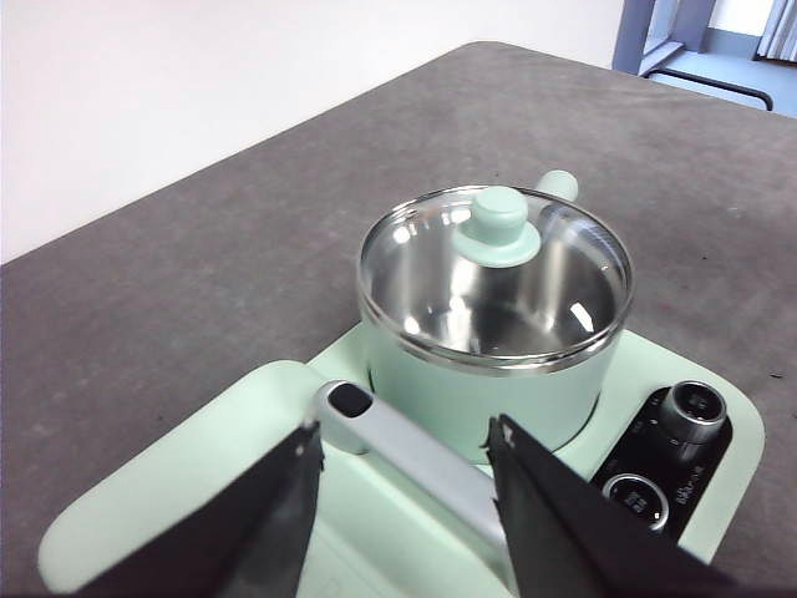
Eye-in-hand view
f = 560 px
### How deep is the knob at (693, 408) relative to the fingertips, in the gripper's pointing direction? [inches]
7.4 inches

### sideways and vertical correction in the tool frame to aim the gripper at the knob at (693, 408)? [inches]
6.6 inches to the right; 4.2 inches down

